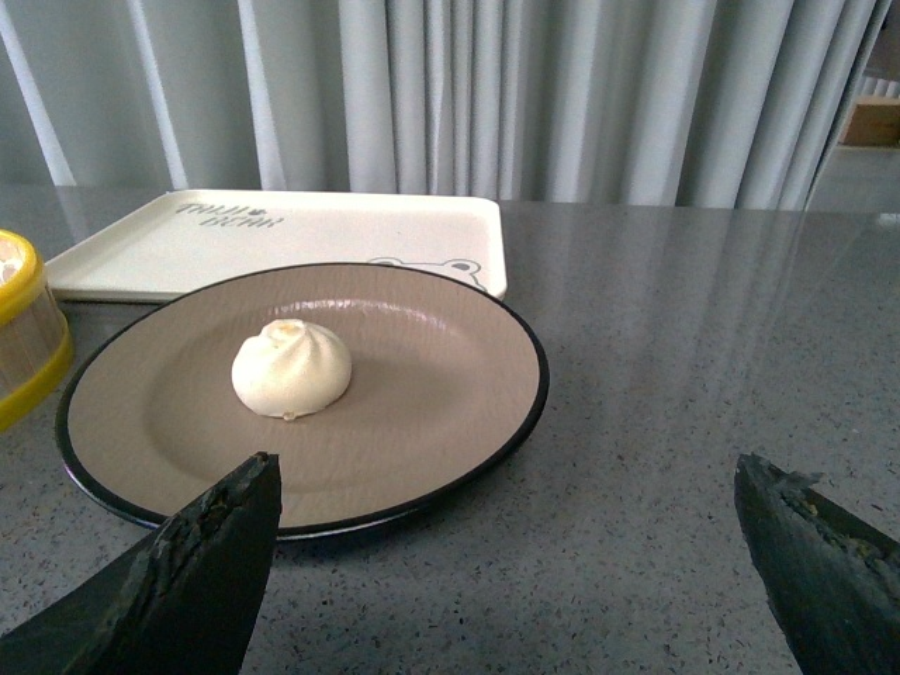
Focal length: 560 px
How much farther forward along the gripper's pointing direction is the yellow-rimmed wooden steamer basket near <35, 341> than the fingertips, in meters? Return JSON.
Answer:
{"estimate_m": 0.202}
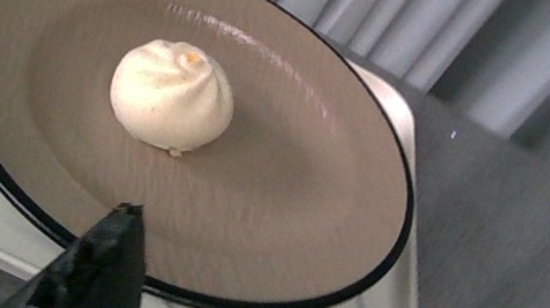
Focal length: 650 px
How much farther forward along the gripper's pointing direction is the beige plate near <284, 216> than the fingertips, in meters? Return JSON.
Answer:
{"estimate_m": 0.151}
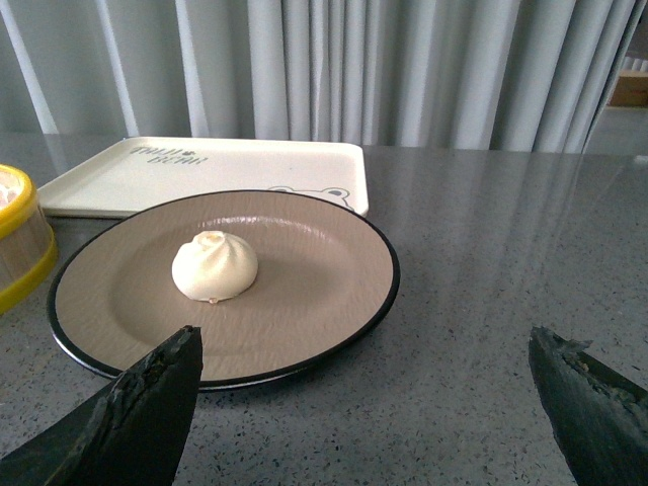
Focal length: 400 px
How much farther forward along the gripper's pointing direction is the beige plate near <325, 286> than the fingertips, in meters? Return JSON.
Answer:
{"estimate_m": 0.162}
